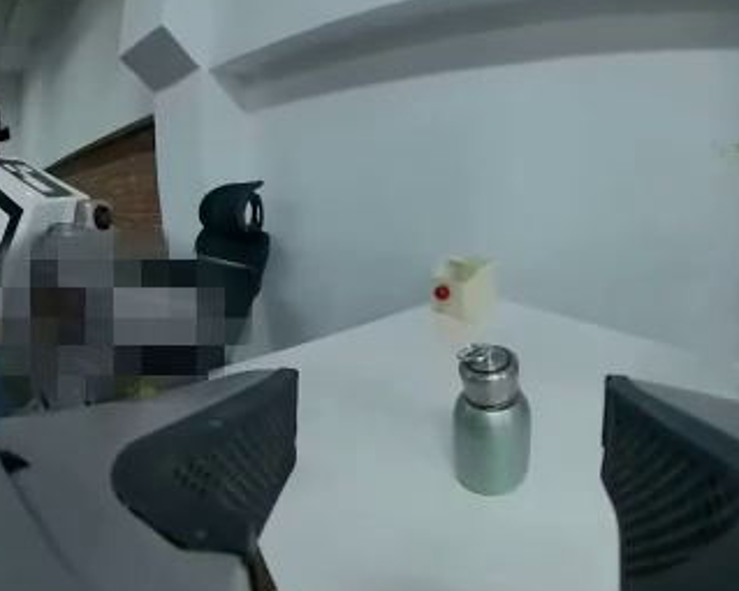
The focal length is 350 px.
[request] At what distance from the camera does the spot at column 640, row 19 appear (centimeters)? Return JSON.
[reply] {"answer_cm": 51.1}
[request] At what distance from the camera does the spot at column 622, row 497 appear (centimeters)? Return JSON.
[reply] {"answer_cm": 6.8}
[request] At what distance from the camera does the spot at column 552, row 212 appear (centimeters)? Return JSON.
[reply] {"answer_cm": 81.4}
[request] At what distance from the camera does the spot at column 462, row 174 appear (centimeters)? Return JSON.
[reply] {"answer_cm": 91.6}
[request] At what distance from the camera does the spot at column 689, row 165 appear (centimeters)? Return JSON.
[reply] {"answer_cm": 58.2}
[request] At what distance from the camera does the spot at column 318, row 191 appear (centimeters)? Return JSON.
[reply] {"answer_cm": 122.4}
